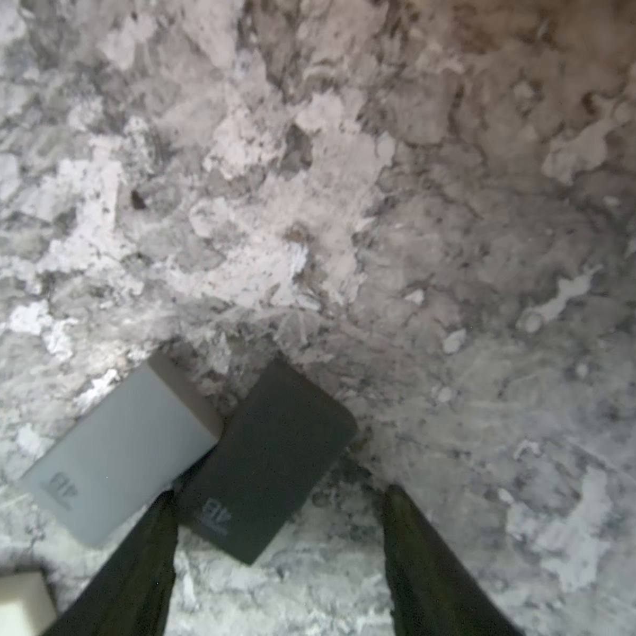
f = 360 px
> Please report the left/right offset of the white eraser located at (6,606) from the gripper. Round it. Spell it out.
Left: three inches.
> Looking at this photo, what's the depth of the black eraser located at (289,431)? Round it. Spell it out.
Three inches.
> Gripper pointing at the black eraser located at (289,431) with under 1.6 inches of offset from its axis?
Yes.
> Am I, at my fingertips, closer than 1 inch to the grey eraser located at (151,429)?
No.
